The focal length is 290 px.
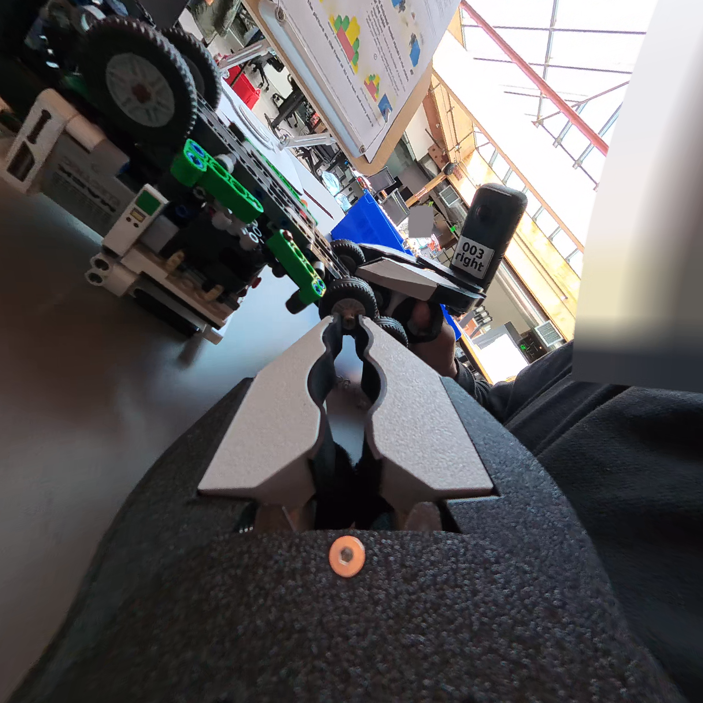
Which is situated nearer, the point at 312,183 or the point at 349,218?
the point at 349,218

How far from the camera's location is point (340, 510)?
0.18m

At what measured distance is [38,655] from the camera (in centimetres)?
7.6

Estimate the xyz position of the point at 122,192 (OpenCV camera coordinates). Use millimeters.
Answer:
(-87, -60, 112)

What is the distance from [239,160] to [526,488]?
0.484 feet

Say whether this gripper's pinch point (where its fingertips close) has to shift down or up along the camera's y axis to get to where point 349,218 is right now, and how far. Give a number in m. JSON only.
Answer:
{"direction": "up", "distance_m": 0.238}

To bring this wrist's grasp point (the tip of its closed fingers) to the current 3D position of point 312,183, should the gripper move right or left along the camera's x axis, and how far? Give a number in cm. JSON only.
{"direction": "left", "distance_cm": 9.2}

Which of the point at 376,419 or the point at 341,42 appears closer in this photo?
the point at 376,419

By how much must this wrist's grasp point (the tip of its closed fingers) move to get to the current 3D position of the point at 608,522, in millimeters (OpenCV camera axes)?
(169, 127, 41)

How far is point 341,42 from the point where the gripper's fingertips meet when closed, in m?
0.48

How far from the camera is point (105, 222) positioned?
0.12 m

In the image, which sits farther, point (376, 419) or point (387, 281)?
point (387, 281)

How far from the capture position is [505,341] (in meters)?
3.86

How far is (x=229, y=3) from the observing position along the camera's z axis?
2375 mm

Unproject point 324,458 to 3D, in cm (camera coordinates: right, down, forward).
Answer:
(-0.7, 2.7, 7.4)

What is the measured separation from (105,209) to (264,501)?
0.424 feet

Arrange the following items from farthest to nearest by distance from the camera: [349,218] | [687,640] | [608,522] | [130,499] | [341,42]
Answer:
[349,218] → [341,42] → [608,522] → [687,640] → [130,499]

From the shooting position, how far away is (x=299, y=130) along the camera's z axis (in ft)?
15.80

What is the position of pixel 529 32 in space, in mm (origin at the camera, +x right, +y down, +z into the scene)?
(2980, -5333, 4924)

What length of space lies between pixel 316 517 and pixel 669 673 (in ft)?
0.59

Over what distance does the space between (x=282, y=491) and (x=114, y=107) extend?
12.9 centimetres

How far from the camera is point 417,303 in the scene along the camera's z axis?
238mm

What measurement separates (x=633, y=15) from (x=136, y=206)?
709.9cm

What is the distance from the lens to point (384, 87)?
1.581ft

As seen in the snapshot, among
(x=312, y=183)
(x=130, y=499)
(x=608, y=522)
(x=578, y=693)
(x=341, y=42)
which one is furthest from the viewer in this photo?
(x=312, y=183)

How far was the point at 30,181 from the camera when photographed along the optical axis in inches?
4.12

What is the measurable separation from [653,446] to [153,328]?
1.088ft
